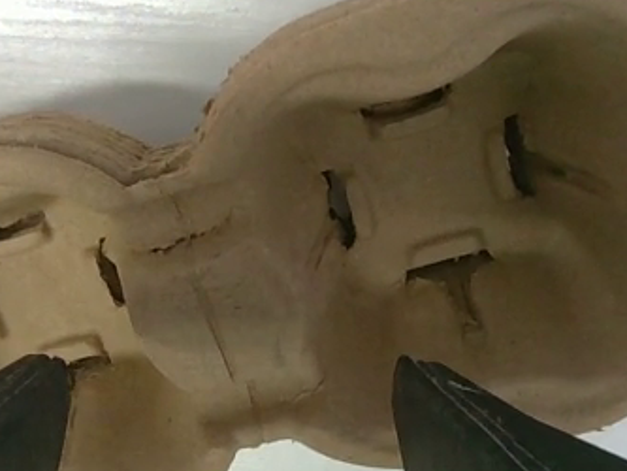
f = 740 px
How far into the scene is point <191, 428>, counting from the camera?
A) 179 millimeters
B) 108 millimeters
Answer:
A
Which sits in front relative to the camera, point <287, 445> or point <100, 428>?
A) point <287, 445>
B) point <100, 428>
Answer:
B
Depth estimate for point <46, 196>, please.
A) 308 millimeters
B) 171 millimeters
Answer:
B
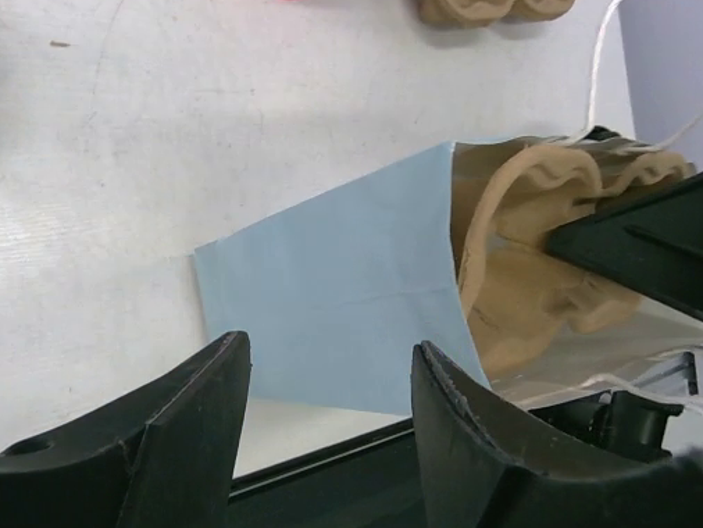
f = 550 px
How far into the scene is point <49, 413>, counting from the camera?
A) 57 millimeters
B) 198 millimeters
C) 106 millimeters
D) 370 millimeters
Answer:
D
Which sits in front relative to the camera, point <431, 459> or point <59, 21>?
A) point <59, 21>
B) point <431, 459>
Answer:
B
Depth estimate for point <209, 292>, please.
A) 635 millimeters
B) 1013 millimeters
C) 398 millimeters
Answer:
C
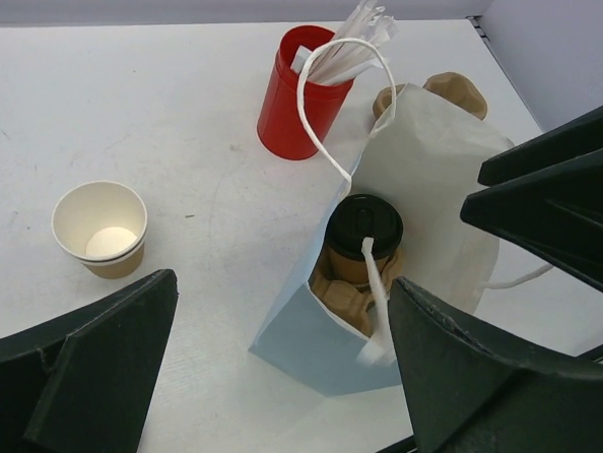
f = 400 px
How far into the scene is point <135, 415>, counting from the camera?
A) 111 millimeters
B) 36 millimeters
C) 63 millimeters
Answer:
A
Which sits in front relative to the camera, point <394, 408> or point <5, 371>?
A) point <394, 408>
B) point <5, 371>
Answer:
B
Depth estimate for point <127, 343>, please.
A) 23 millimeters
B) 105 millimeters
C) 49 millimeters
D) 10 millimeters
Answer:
B
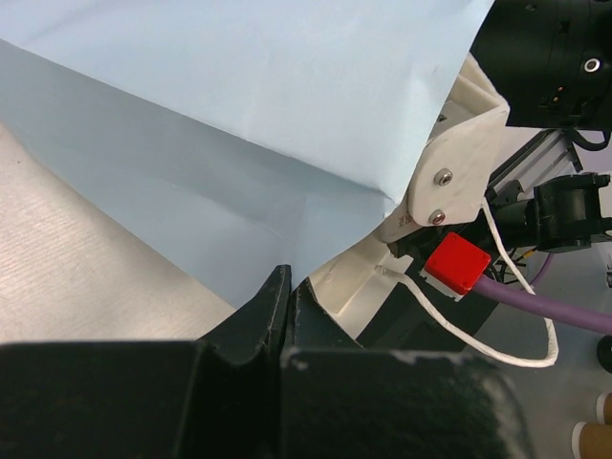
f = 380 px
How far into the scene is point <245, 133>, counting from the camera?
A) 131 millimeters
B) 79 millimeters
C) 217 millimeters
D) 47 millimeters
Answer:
A
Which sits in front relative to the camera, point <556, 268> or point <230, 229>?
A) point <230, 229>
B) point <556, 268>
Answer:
A
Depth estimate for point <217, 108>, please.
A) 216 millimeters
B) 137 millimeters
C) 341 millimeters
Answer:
B
